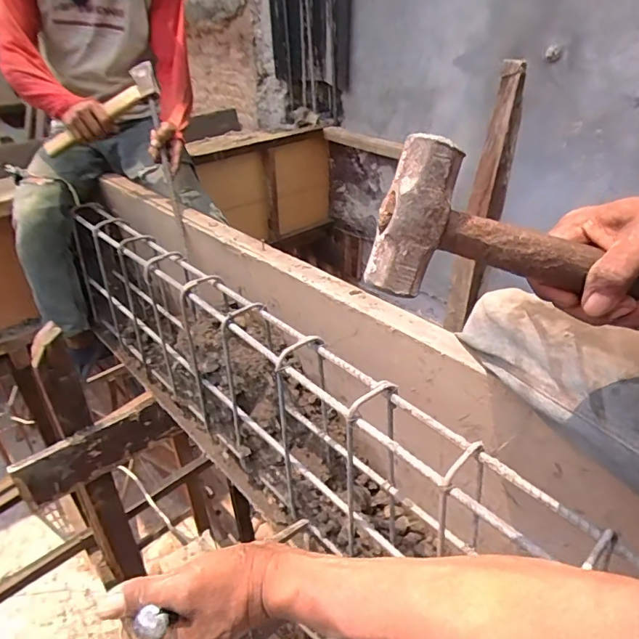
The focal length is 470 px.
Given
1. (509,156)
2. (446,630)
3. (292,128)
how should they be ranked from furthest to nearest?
(292,128), (509,156), (446,630)

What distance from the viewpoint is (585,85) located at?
3.613 ft

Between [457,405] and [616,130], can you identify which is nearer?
[457,405]

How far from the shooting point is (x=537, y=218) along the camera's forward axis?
1267mm

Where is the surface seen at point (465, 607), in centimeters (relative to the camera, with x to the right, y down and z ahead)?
(7.9, 15.6, 25.6)

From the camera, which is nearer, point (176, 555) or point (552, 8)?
point (176, 555)

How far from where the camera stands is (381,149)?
1.58 m

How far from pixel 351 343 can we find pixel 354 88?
1.20 meters

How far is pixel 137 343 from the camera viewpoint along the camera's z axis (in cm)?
120.9

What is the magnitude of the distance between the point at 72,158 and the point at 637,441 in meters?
1.30

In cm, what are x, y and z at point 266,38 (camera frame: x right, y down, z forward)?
(-20.5, -109.3, 184.6)

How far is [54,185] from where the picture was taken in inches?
44.05

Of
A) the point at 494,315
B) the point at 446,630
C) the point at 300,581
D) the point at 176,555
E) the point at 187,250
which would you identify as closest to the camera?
the point at 446,630

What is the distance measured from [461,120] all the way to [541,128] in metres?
0.31

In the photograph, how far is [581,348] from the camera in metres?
0.47

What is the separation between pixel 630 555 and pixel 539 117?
1025mm

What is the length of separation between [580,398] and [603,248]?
0.590 feet

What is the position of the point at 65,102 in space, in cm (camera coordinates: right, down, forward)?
(-59.1, -50.5, 110.5)

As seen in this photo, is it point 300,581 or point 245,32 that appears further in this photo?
point 245,32

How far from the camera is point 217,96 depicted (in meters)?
2.25

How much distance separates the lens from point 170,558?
67.4cm

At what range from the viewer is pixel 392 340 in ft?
2.25

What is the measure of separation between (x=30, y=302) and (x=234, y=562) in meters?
1.29
